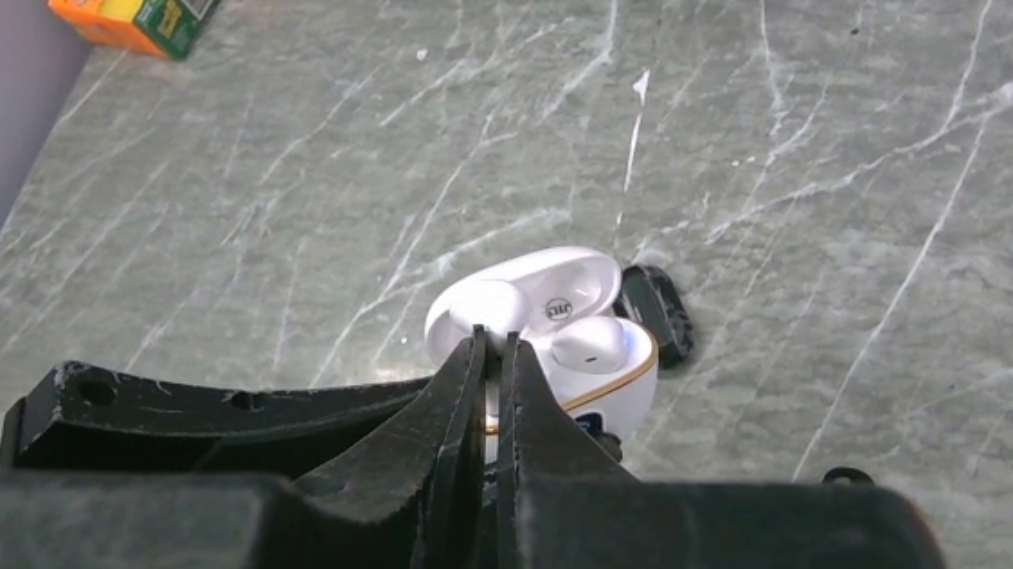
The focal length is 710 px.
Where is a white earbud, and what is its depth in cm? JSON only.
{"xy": [589, 346], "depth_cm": 17.4}
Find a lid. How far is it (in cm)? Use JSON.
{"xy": [569, 283], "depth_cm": 18.2}
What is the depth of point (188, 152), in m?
0.57
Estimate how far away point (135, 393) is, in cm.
15.6
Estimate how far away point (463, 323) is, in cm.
17.0
